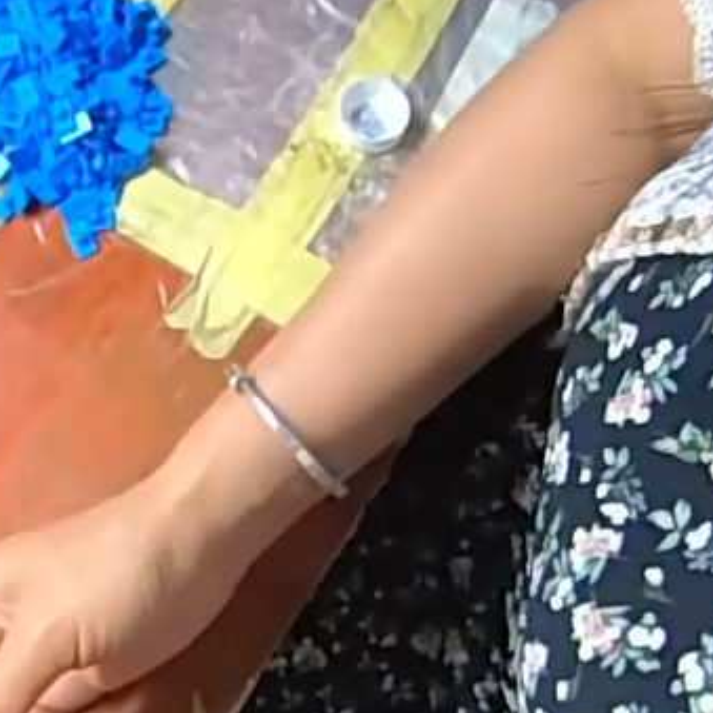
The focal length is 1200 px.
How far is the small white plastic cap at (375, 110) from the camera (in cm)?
51.3
